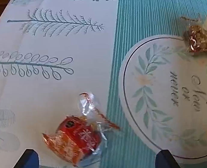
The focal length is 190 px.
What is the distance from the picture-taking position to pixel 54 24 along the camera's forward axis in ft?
0.918

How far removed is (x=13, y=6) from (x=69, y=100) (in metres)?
0.219

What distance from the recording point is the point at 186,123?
0.232 meters

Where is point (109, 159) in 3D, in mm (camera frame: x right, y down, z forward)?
(7, 87, 202)

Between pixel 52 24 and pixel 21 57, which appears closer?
pixel 21 57

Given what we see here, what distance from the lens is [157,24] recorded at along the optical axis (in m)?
0.306

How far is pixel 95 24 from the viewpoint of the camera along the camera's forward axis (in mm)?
288

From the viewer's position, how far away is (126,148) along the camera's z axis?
0.210m

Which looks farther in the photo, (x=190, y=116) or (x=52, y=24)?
(x=52, y=24)

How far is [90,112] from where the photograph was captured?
224mm

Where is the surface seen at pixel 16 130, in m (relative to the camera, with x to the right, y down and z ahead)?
(-0.106, 0.055, 0.204)

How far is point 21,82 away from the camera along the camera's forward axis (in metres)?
0.232

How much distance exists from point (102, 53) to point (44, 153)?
156mm

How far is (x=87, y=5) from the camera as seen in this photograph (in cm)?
30.7

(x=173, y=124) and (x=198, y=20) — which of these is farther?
(x=198, y=20)

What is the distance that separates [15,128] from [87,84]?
0.353ft

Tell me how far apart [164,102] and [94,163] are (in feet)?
0.400
